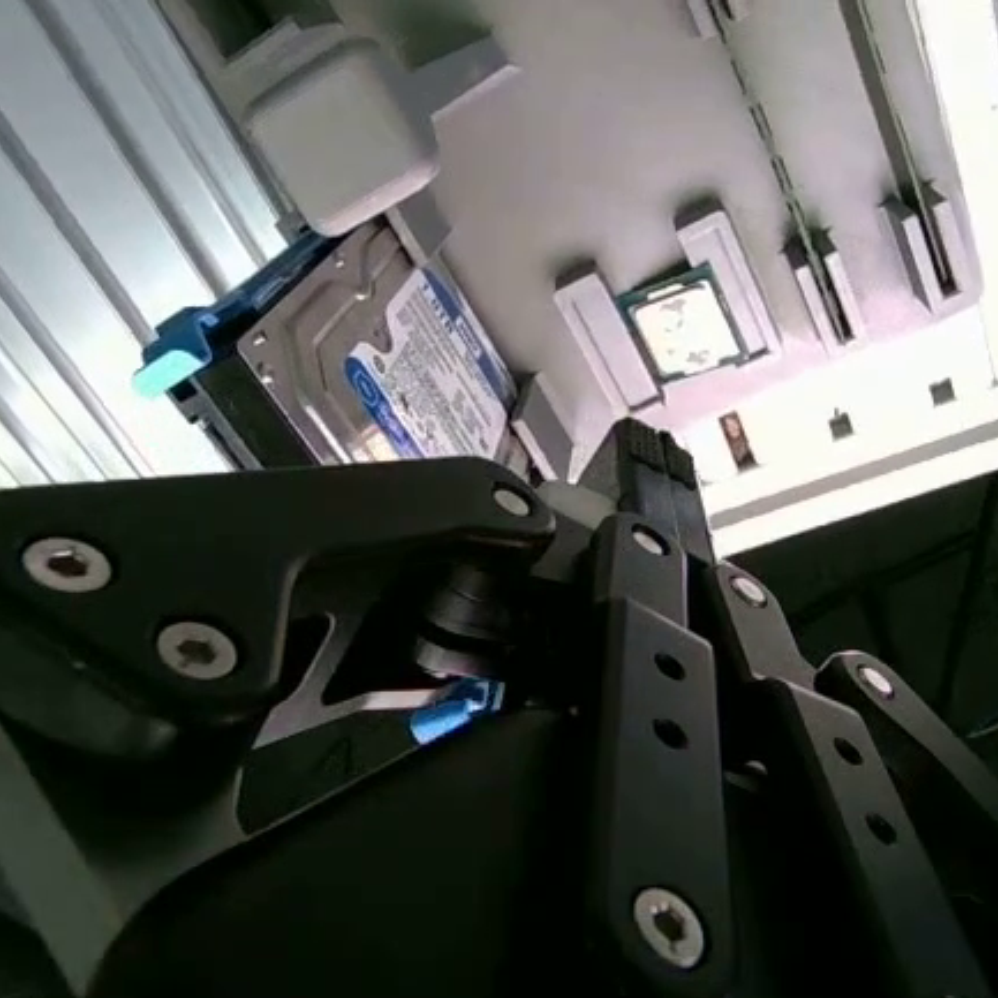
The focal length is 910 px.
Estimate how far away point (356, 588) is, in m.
0.097
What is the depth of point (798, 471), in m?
0.375
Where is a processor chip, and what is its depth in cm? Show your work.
Location: (683, 323)
Opposite edges: (664, 285), (703, 369)
Apparent size = √((703 − 664)² + (369 − 285)²) = 93 px
Real size ≈ 3.3 cm
Depth = focal length × real size ÷ apparent size = 910 × 3.3 ÷ 93 = 32.3 cm
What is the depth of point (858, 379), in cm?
35.1
